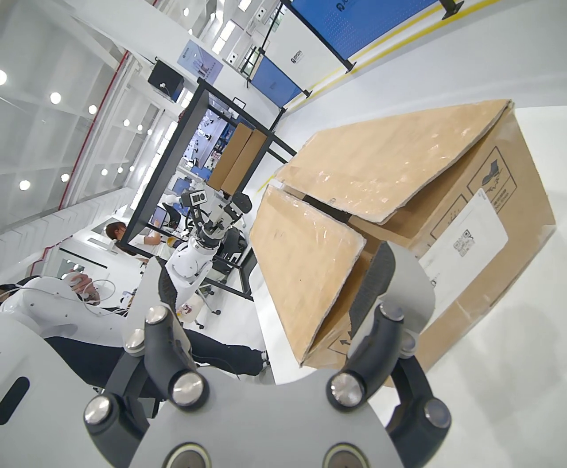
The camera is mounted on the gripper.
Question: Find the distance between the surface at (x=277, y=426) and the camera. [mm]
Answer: It's 52 millimetres away.

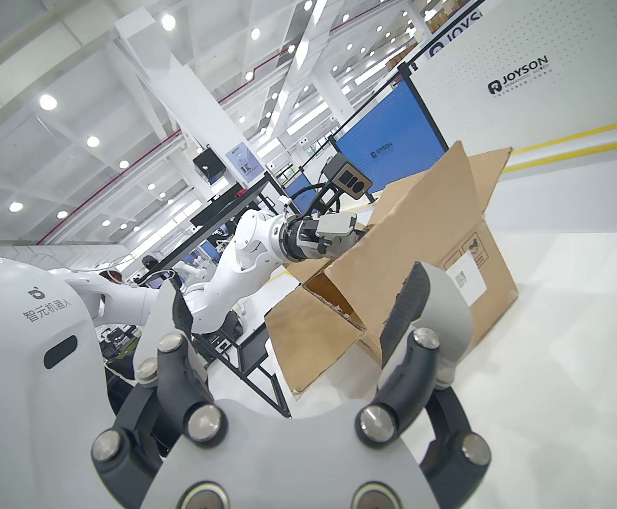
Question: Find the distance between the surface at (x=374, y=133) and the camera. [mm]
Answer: It's 2570 millimetres away.

